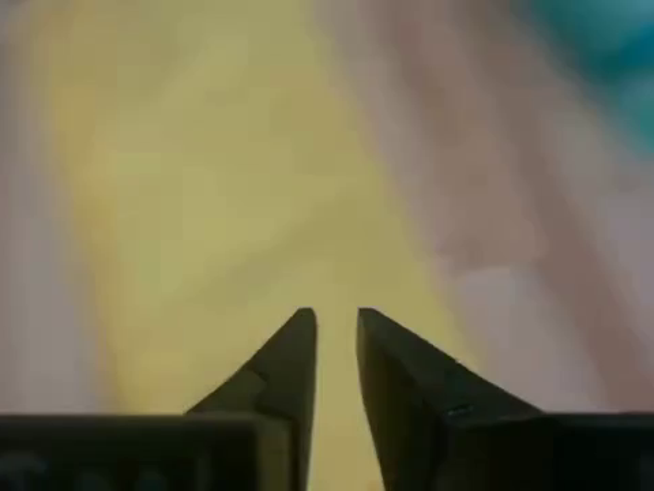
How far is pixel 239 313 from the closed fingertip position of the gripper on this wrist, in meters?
0.100

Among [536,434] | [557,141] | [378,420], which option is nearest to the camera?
[536,434]

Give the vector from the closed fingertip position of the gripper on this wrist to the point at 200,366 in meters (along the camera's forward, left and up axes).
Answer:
(0.080, 0.057, -0.034)

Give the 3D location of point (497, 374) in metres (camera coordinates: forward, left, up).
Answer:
(0.211, -0.079, -0.060)

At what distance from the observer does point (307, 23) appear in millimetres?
253

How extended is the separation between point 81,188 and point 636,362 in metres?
0.281

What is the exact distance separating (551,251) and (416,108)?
0.103 meters

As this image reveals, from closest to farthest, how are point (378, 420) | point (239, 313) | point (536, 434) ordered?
point (536, 434) < point (378, 420) < point (239, 313)

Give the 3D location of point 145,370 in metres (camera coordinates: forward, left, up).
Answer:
(0.185, 0.079, -0.054)

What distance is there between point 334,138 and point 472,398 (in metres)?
0.187

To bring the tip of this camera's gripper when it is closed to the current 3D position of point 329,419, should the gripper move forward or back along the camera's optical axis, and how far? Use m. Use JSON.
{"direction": "forward", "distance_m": 0.082}

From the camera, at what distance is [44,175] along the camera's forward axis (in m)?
0.203

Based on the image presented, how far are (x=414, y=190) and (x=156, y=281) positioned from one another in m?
0.136

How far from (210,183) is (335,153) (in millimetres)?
66

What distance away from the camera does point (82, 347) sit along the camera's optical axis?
183mm

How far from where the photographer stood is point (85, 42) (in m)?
0.227

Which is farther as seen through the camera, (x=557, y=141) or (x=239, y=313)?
(x=557, y=141)

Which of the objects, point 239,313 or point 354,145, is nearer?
point 239,313

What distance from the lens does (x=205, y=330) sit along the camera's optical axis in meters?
0.194

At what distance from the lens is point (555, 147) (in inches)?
10.01

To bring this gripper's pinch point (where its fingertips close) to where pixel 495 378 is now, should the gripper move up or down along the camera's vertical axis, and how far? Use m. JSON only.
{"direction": "down", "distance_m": 0.042}

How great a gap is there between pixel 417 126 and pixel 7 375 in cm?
22.9

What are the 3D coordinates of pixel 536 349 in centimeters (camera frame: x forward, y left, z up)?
(21.7, -9.9, -4.9)

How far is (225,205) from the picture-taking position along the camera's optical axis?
0.698 feet

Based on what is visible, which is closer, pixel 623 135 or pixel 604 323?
pixel 604 323

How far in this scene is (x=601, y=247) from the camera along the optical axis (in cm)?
24.0

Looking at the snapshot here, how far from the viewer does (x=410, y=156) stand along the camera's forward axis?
0.780 ft
